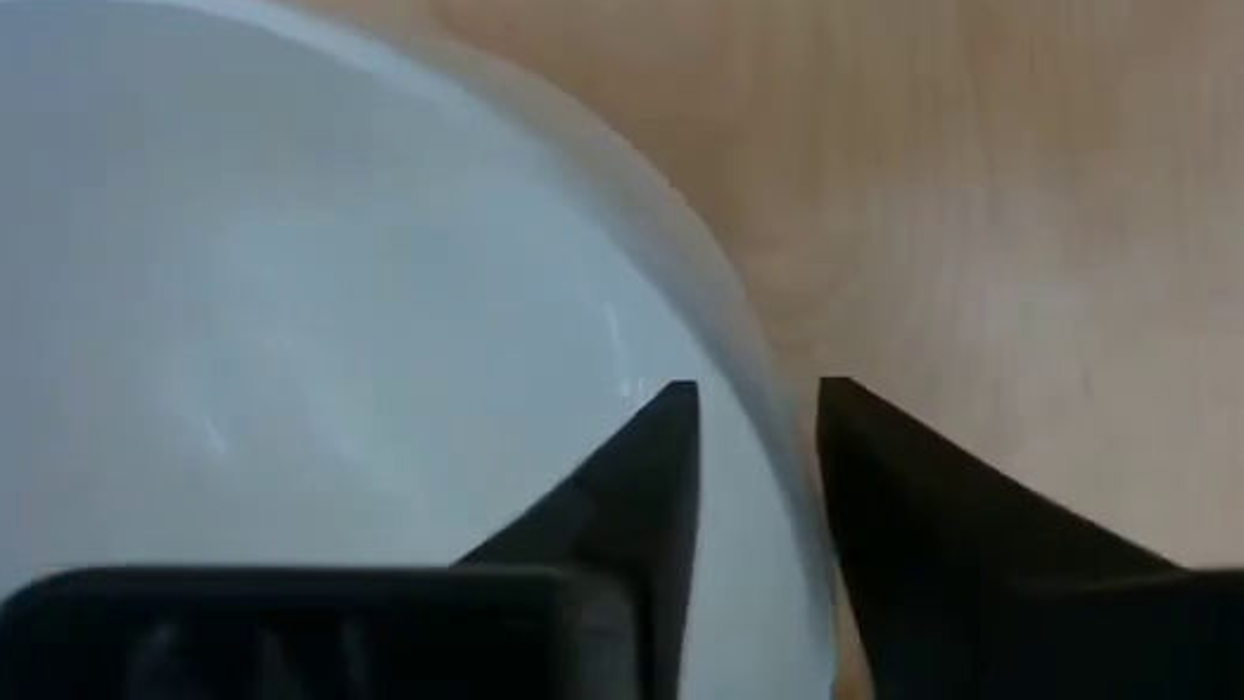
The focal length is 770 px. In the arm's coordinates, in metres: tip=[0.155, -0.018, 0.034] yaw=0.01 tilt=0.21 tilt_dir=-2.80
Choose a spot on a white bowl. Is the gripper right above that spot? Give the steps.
White bowl: at (321, 283)
Going straight down, the gripper lands at: (782, 277)
Offset right in the picture ≈ -0.088 m
Offset up in the picture ≈ -0.001 m
Picture right, in the arm's axes = (cos(yaw), sin(yaw)) = (cos(0.01), sin(0.01)) = (1.000, 0.010)
Picture up, in the arm's axes = (-sin(yaw), cos(yaw)) = (-0.010, 1.000)
Move = offset right × picture right + offset up × picture up = -0.088 × (1.000, 0.010) + (-0.001) × (-0.010, 1.000) = (-0.088, -0.002) m
New position = tip + move = (0.155, -0.018) + (-0.088, -0.002) = (0.067, -0.020) m
Length of the move = √((-0.088)² + (-0.002)²) = 0.088 m
Lined up (within 0.02 m)? 0.088 ≥ 0.02, so no
